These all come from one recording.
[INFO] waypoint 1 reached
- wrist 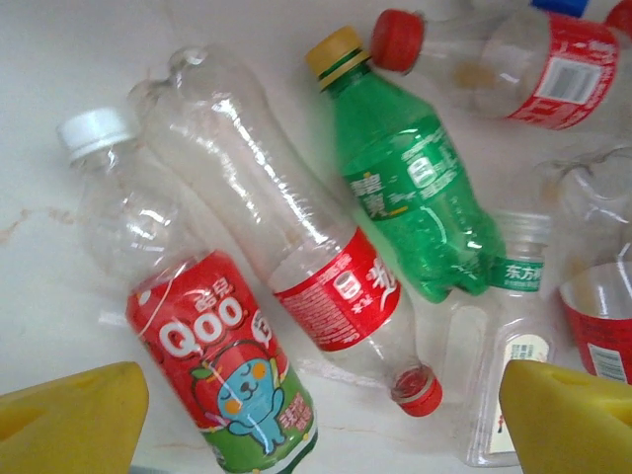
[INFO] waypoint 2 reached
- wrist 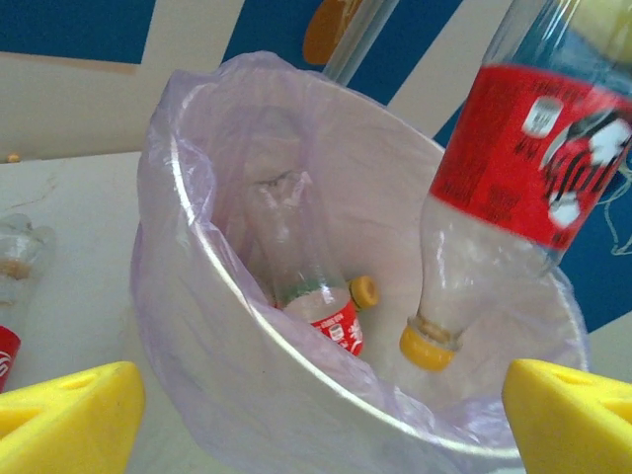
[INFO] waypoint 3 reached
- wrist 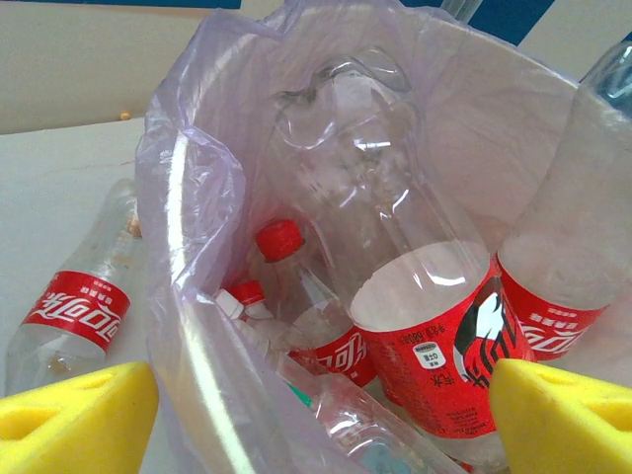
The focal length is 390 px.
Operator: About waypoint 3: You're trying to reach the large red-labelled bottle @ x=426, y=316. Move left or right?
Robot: right
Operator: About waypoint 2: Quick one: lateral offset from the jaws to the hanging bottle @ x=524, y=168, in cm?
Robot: right 8.5 centimetres
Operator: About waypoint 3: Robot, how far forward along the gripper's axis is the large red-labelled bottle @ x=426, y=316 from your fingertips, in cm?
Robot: 6.1 centimetres
